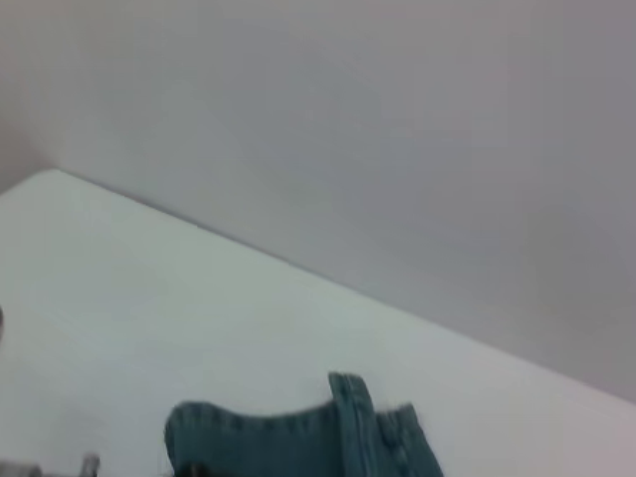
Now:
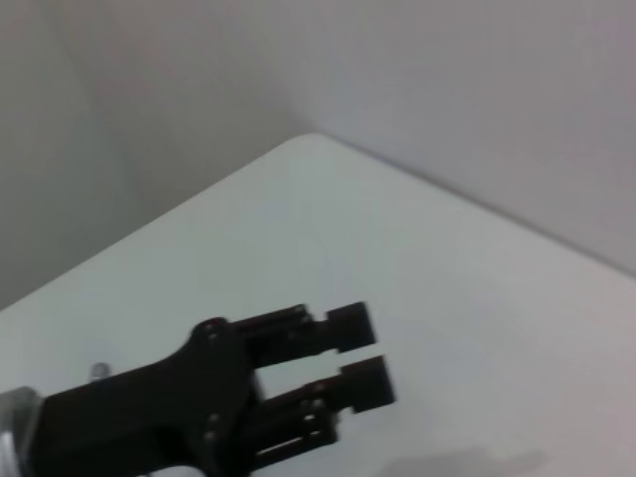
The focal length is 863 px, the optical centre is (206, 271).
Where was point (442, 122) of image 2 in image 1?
[151, 159]
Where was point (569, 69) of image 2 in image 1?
[224, 122]
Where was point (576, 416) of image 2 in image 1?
[247, 343]
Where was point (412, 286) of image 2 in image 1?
[140, 276]
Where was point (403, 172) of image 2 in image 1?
[128, 197]
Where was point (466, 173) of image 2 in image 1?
[171, 195]
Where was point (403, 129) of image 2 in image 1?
[125, 165]
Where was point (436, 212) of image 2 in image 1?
[154, 224]
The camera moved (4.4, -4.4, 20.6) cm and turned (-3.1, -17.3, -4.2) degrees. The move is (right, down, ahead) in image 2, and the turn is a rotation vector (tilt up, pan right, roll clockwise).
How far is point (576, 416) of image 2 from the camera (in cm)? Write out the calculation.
In image 1: (247, 343)
Lens distortion: small
Without the rotation = (247, 343) rotated by (3.1, 17.3, 4.2) degrees = (516, 312)
Disparity in y = 312 - 416 = -104 px
Pixels from centre = 312 - 271 = 41 px
Depth = (focal length · move down - pixels from centre · move ahead) / disparity = (863 · (-4.4) - 41 · 20.6) / (-104) = (-3797.2 - 844.6) / (-104) = -4641.8 / (-104) = 44.6 cm
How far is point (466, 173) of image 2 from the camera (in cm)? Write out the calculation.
In image 1: (171, 195)
Lens distortion: small
Without the rotation = (171, 195) rotated by (3.1, 17.3, 4.2) degrees = (445, 151)
Disparity in y = 151 - 173 = -22 px
Pixels from centre = 151 - 271 = -120 px
Depth = (focal length · move down - pixels from centre · move ahead) / disparity = (863 · (-4.4) - (-120) · 20.6) / (-22) = (-3797.2 - (-2472)) / (-22) = -1325.2 / (-22) = 60.2 cm
